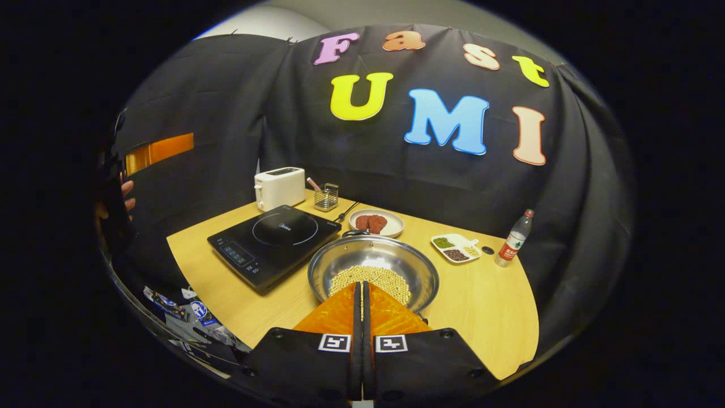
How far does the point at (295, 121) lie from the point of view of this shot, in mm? Depth: 911 mm.
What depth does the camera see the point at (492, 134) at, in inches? 22.7 in, roughly.
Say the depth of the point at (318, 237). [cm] About 48.7 cm from the camera.
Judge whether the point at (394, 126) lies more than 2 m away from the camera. Nope
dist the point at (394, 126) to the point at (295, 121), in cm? About 58.6 cm, straight-line.
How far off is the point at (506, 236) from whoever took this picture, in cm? Maybe 66.9 cm.
